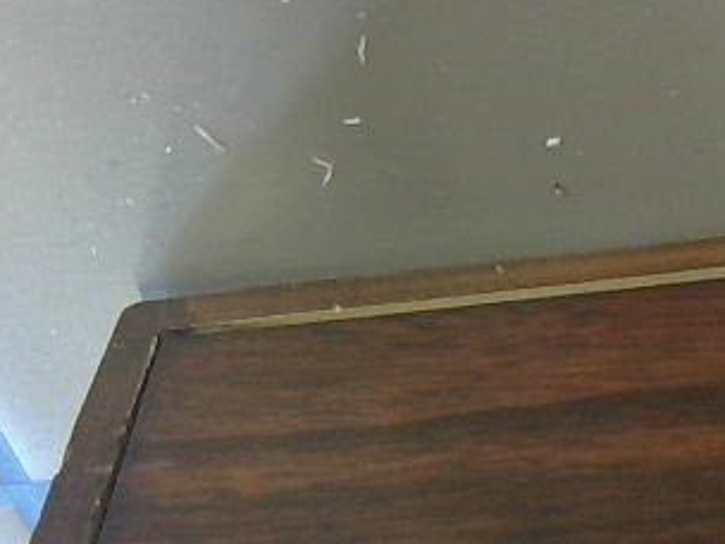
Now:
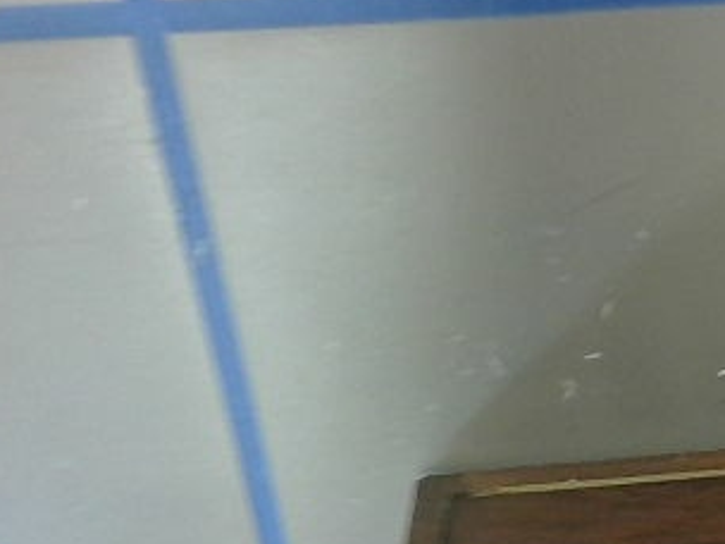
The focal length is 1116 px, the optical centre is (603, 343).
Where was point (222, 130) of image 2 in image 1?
out of view
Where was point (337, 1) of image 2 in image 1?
out of view
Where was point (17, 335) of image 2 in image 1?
out of view
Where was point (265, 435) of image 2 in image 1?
out of view
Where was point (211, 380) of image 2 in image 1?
out of view
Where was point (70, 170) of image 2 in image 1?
out of view
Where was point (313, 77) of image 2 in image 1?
out of view
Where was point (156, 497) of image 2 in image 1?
out of view
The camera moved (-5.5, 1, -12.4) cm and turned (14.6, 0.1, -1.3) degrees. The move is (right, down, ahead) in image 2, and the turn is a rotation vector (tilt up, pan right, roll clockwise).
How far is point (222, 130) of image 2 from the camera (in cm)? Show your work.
Same point in image 1: out of view, so can't triangulate
Depth ~ 33.3 cm
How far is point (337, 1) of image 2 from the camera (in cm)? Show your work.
Same point in image 1: out of view, so can't triangulate
Depth ~ 31.7 cm
